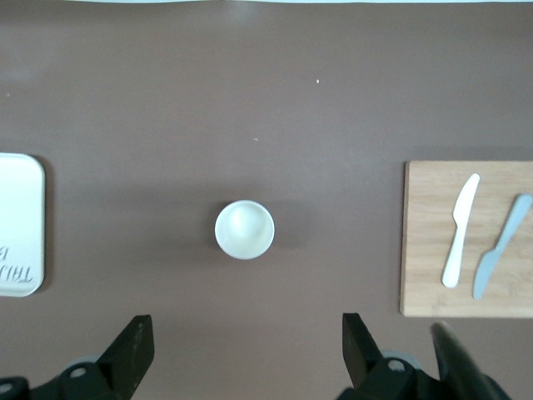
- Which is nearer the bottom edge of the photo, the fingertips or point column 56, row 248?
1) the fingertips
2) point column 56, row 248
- 1
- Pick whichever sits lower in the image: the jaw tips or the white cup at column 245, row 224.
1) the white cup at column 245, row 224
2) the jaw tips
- 2
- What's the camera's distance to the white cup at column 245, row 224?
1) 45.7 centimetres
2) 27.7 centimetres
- 1
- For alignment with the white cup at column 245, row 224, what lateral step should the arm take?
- 1.9 centimetres to the left
